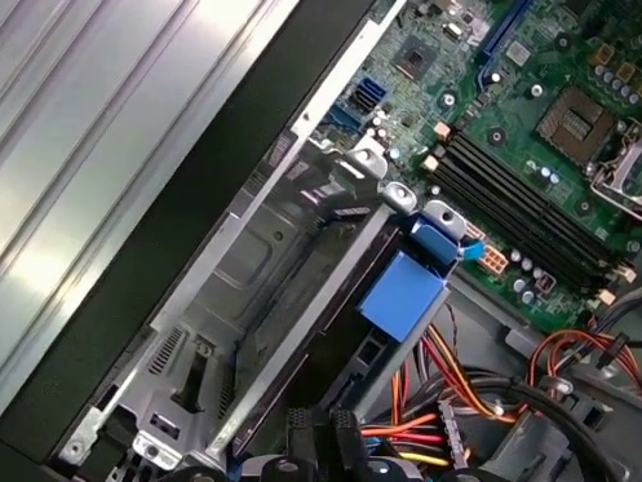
[INFO] the disk seen at (403, 299)/the drive cage seen at (264, 293) closer to camera: the disk
[INFO] pixel (97, 243) camera distance: 31.6 centimeters
[INFO] sensor-to-pixel (70, 419) distance: 15.1 centimeters
